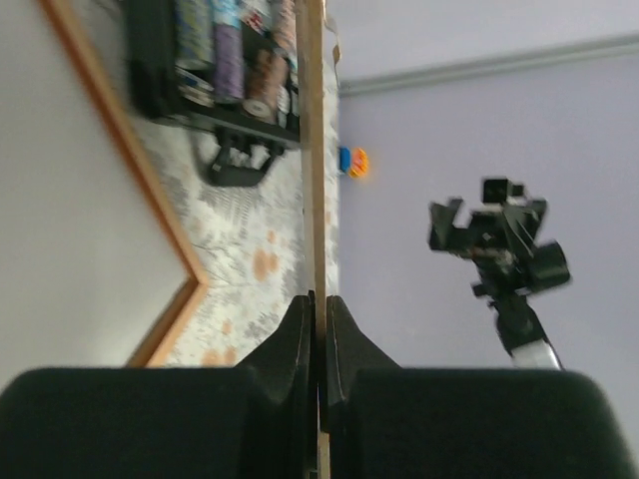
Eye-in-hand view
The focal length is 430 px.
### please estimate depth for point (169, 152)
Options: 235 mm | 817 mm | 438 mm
438 mm

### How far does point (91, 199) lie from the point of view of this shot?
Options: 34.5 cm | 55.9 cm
34.5 cm

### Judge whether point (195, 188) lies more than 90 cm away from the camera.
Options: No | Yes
No

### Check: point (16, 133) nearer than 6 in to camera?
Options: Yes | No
No

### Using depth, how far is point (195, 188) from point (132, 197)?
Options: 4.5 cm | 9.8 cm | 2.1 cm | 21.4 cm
9.8 cm

